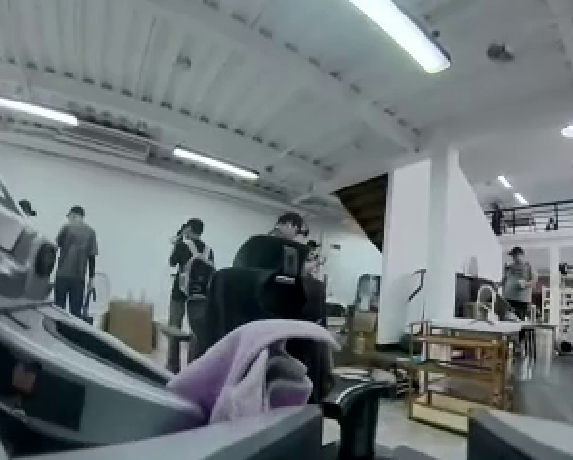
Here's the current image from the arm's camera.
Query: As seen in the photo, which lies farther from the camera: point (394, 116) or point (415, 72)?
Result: Point (394, 116).
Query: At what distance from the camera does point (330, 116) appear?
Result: 333cm.
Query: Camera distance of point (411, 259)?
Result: 353cm.
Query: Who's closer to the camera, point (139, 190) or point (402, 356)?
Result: Point (402, 356).
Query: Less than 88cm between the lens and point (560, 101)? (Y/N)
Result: N.
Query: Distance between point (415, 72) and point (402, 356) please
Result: 291cm.
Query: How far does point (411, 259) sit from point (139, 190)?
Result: 418cm.
